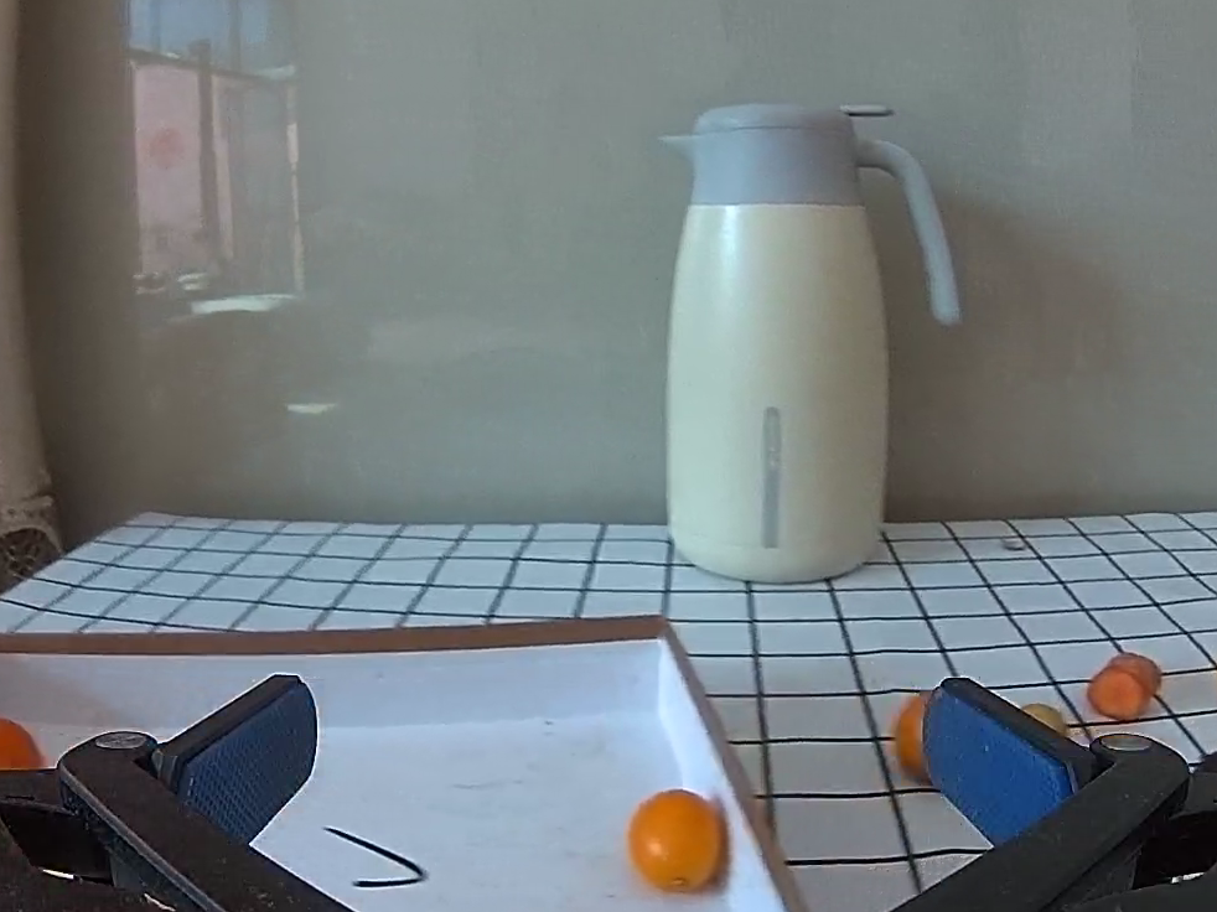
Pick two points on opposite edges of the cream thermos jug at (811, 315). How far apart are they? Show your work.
True span ≈ 26.5 cm
Endpoints: (811, 108), (813, 578)
Span in the image = √((813 - 811)² + (578 - 108)²) = 470 px
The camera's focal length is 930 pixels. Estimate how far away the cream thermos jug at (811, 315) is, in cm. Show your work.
Depth = focal length × true span / span in the image = 930 × 26.5 / 470 = 52.4 cm
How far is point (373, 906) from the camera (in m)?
0.266
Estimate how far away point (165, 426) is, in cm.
68.3
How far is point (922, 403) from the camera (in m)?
0.624
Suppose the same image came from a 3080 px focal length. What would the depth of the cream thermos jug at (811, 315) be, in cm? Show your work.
Depth = focal length × true span / span in the image = 3080 × 26.5 / 470 = 173.7 cm
